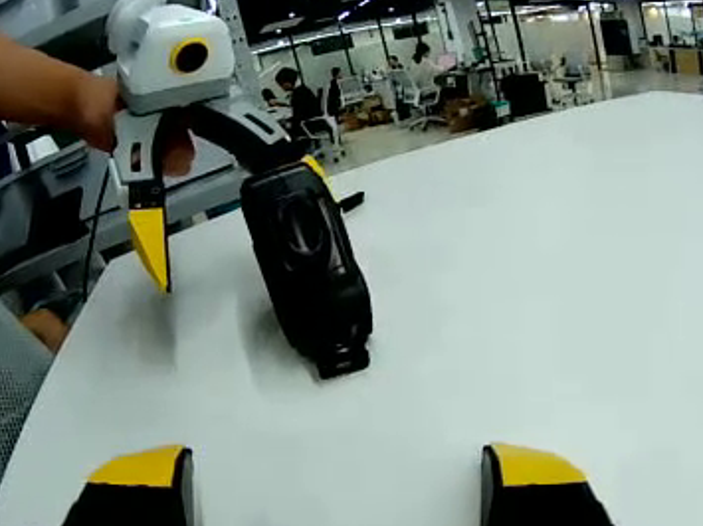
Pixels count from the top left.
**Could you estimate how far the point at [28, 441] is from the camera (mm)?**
Roughly 173mm.

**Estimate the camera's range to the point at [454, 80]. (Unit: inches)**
About 196.0in from the camera.

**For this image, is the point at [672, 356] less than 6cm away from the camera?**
no

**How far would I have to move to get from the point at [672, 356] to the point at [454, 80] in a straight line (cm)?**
It comes to 555.3cm.

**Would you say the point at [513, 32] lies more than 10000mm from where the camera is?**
no

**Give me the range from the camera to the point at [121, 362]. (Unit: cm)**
That's 23.8cm.

